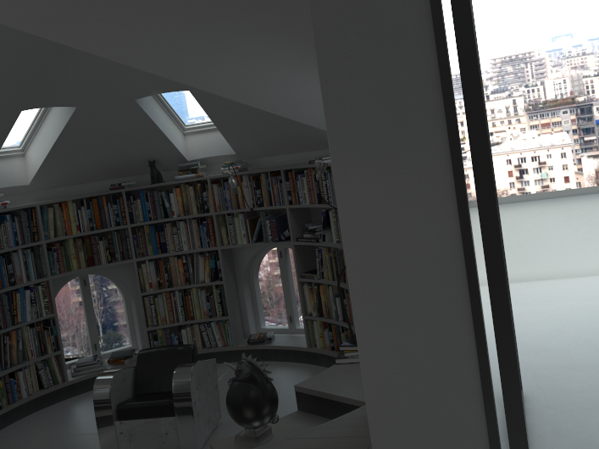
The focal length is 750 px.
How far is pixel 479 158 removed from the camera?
321 centimetres

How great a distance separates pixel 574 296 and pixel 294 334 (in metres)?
3.22

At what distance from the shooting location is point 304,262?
778cm

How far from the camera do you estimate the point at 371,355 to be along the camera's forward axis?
3427 mm

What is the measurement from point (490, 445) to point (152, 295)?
5.49 metres

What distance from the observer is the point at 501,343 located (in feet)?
10.8

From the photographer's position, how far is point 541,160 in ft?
62.9

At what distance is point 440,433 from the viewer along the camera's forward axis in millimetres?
3403

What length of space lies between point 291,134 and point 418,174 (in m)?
4.28

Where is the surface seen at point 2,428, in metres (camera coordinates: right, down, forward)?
(-2.82, 1.93, 7.22)

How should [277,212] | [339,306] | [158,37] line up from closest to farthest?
[158,37]
[339,306]
[277,212]

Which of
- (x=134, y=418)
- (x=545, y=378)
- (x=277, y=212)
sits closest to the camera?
(x=545, y=378)

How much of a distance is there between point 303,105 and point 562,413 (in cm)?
234

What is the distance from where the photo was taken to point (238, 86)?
14.7ft

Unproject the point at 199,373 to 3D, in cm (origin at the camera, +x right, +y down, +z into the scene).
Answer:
(-81, 120, 614)

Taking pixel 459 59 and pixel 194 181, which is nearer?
pixel 459 59

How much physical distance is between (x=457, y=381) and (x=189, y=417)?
311 cm

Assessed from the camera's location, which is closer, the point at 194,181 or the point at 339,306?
the point at 339,306

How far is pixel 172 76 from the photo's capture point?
4.34 m

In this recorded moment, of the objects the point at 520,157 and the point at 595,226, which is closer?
the point at 595,226

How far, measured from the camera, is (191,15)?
3.72 m

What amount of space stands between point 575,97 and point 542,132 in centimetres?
117

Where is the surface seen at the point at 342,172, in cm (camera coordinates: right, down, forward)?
(19, -23, 333)
